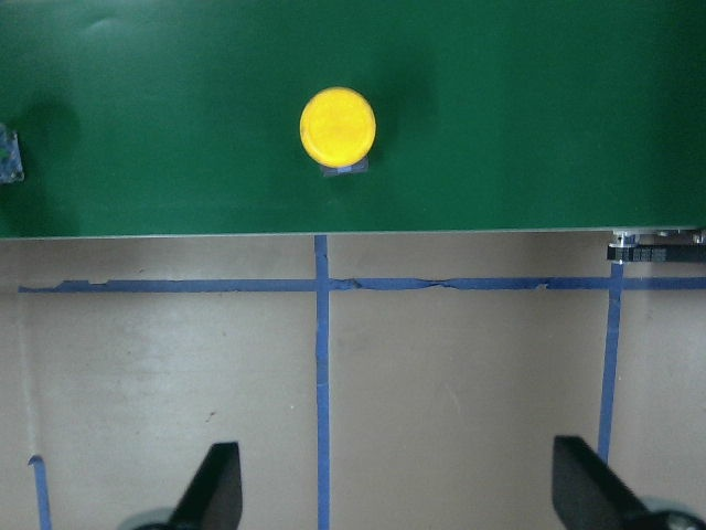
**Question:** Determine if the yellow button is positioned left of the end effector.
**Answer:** Yes.

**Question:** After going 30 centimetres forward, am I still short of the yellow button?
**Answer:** No.

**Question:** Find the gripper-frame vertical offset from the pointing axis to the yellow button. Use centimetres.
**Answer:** Up: 12.3 centimetres.

